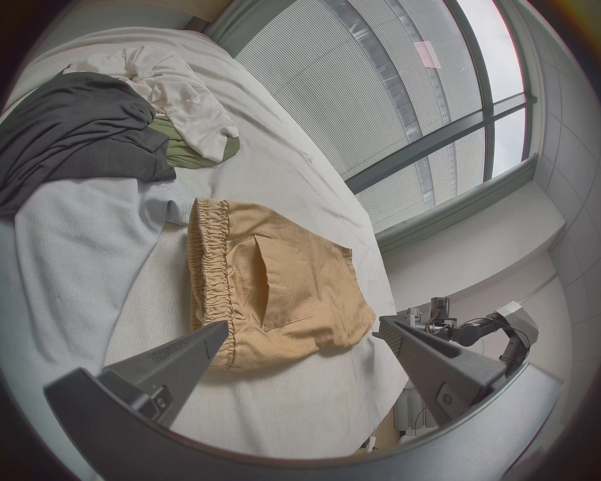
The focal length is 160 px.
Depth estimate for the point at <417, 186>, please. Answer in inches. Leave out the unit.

51.1

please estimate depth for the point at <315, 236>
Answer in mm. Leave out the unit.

373

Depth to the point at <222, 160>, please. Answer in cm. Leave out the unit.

24.9

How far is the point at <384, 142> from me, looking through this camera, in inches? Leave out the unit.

43.5

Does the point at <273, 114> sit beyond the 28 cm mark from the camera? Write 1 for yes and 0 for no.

1

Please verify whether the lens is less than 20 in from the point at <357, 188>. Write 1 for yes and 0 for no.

0

